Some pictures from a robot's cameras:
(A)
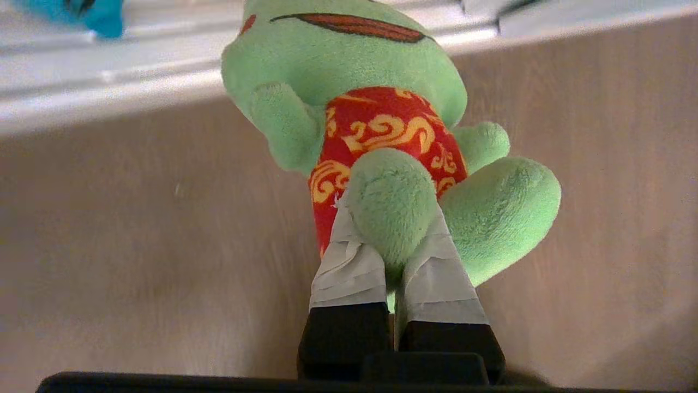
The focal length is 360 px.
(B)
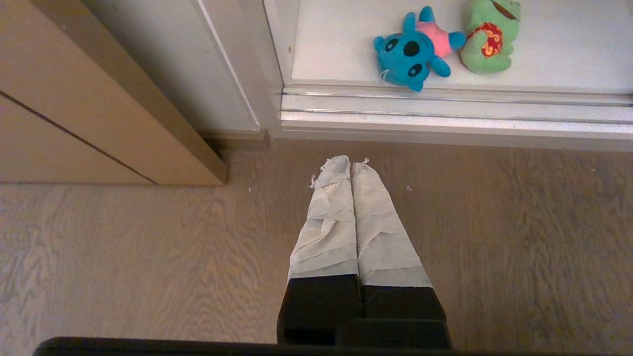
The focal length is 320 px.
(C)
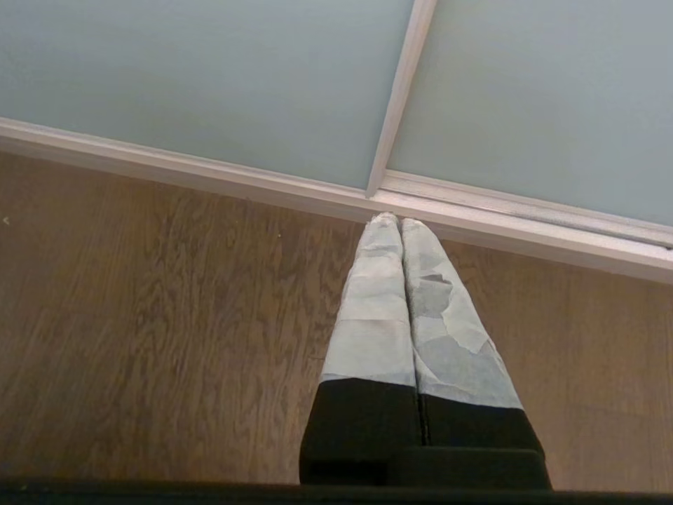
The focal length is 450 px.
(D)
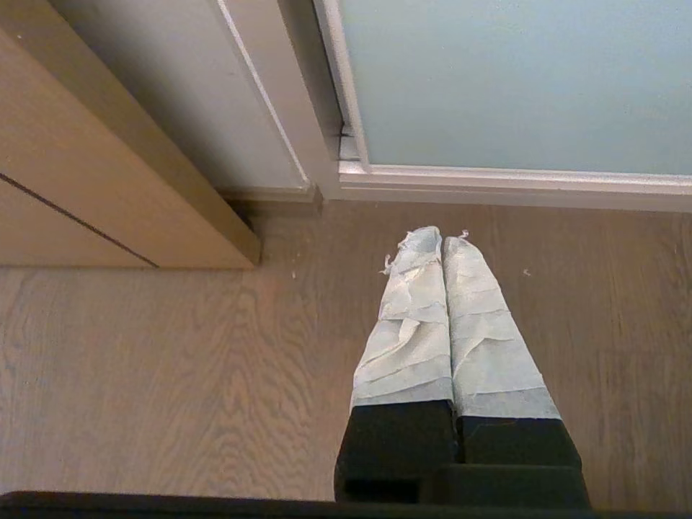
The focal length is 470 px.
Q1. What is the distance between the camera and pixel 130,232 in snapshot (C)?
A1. about 72.9 cm

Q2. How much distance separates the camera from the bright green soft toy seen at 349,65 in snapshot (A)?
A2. about 17.6 cm

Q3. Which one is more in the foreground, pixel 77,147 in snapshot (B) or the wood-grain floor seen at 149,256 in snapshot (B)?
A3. pixel 77,147 in snapshot (B)

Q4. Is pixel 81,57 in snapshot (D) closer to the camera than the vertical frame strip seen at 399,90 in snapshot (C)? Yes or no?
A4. yes

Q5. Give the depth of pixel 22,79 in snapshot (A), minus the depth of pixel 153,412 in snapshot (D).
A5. -32.6 cm

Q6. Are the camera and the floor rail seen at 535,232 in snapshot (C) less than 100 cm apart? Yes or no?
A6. yes

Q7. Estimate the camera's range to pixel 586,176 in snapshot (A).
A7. about 95.2 cm

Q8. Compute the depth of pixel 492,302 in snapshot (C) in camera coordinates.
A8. about 73.6 cm

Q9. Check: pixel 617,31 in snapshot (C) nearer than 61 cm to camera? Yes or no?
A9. yes

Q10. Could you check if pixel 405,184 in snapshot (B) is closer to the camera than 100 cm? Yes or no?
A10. yes

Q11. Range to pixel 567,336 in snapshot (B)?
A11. about 61.9 cm

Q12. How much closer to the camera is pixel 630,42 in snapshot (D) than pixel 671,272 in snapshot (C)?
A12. 31.0 cm

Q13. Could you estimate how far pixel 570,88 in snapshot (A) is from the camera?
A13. about 88.6 cm

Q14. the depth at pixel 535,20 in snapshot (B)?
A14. about 75.9 cm

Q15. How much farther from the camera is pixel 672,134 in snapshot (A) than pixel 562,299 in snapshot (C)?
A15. 34.5 cm

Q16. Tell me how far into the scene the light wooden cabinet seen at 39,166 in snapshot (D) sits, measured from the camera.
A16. about 46.1 cm

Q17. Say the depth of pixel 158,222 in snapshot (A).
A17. about 52.1 cm

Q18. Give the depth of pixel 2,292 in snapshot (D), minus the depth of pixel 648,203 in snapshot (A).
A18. -26.5 cm

